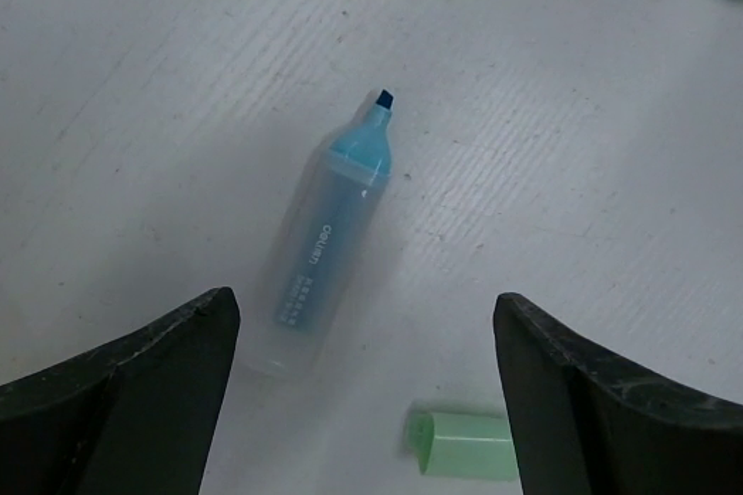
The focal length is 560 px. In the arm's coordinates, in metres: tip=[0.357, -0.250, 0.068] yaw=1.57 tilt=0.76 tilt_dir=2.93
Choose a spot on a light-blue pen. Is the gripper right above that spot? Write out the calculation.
Light-blue pen: at (319, 250)
Spot straight below the gripper: (344, 273)
Error right in the picture ≈ -0.009 m
Error up in the picture ≈ 0.009 m
Picture right, in the arm's axes = (cos(yaw), sin(yaw)) = (cos(1.57), sin(1.57)) = (0.001, 1.000)
Picture up, in the arm's axes = (-sin(yaw), cos(yaw)) = (-1.000, 0.001)
Move = error right · picture right + error up · picture up = -0.009 · (0.001, 1.000) + 0.009 · (-1.000, 0.001) = (-0.009, -0.009) m
Goal = tip + move = (0.357, -0.250) + (-0.009, -0.009) = (0.348, -0.259) m
Distance to move = √((-0.009)² + (-0.009)²) = 0.013 m
Lined up (within 0.02 m)? 0.013 < 0.02, so yes
